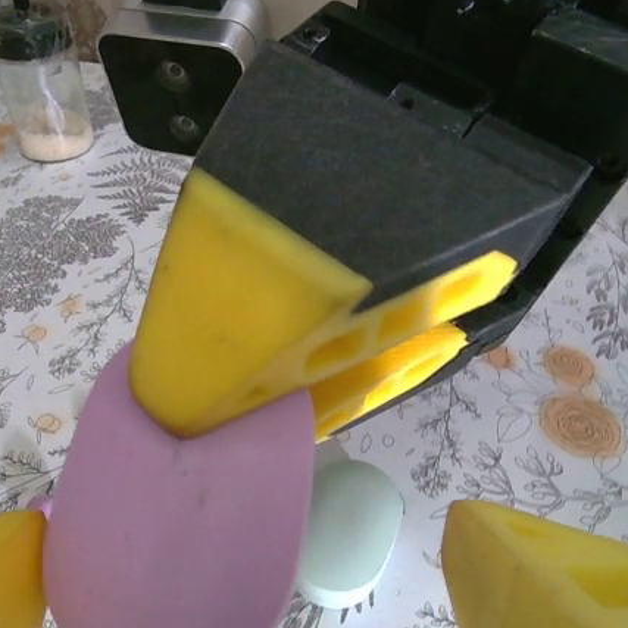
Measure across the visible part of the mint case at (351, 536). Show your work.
True size: about 5.8 cm
Opposite edges: (338, 609), (365, 463)
Size in pixels = sqrt((365 - 338)^2 + (609 - 463)^2) = 148 px
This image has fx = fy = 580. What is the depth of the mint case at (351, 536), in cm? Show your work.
Distance = focal length * true size / size in pixels = 580 * 5.8 / 148 = 22.7 cm
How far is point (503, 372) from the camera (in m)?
0.312
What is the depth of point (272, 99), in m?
0.096
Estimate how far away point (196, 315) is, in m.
0.087
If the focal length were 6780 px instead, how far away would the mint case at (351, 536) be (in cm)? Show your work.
Distance = focal length * true size / size in pixels = 6780 * 5.8 / 148 = 265.7 cm
